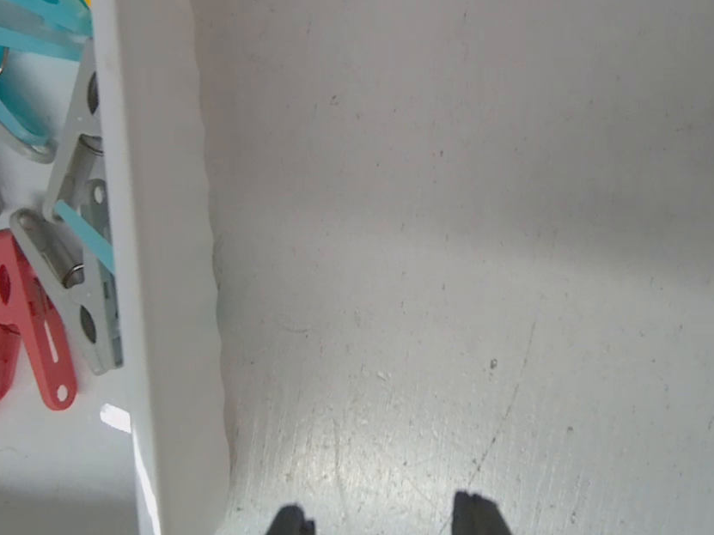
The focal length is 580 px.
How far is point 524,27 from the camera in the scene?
0.160m

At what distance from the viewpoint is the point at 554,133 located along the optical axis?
0.166 meters

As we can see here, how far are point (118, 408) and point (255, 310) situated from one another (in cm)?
5.5

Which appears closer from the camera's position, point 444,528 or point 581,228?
point 581,228

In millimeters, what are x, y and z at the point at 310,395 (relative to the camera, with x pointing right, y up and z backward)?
(-15, -36, -186)

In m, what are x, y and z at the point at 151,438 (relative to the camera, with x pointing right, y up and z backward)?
(-0.043, -0.032, -0.123)

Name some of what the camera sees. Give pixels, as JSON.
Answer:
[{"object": "box wall", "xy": [169, 208]}]

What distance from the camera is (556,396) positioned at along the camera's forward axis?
18.0cm

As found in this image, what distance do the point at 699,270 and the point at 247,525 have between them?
0.154m

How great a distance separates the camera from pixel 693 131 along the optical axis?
0.163 meters

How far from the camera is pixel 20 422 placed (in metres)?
0.193

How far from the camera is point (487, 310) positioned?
177 millimetres

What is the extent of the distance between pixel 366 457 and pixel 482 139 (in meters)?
0.097

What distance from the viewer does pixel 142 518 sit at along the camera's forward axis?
0.125m

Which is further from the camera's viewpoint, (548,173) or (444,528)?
(444,528)

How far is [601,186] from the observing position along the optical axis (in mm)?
168

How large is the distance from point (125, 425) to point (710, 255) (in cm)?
18.1

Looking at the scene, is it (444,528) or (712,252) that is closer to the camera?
(712,252)
